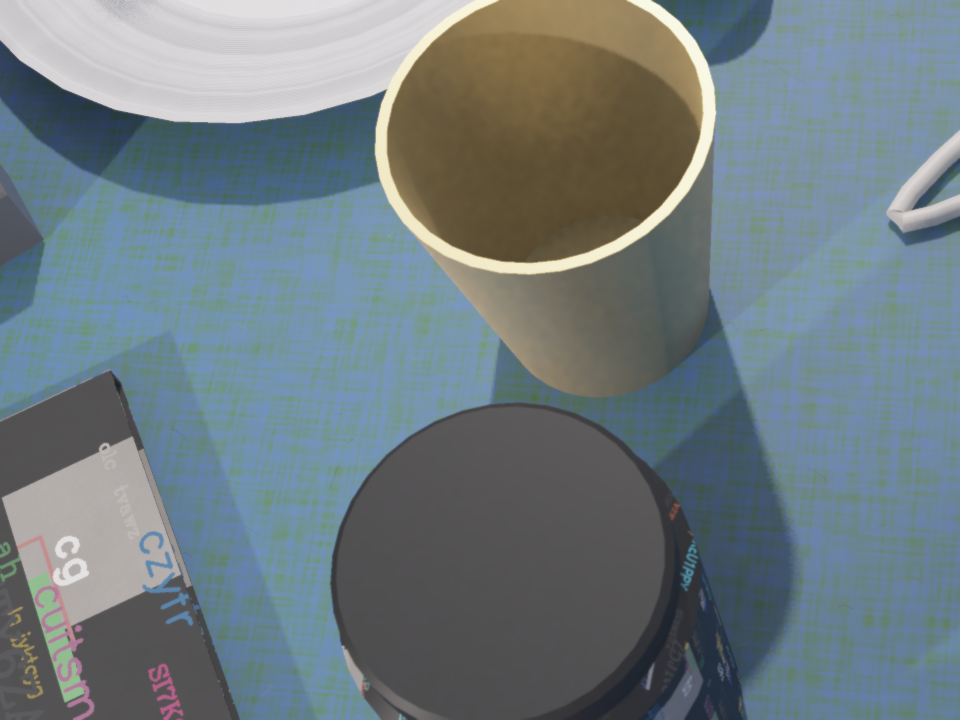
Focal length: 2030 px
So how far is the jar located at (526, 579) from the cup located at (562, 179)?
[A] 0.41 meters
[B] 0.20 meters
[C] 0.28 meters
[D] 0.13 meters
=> [B]
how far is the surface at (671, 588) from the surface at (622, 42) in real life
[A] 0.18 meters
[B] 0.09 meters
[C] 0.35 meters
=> [A]
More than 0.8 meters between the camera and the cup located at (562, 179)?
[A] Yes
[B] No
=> [B]
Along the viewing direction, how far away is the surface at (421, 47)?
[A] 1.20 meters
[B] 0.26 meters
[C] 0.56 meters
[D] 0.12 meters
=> [C]
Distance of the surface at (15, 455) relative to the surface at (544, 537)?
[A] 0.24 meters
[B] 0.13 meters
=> [A]
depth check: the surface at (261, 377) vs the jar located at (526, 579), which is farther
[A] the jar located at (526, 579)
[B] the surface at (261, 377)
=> [B]
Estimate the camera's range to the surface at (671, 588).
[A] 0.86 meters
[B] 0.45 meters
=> [B]
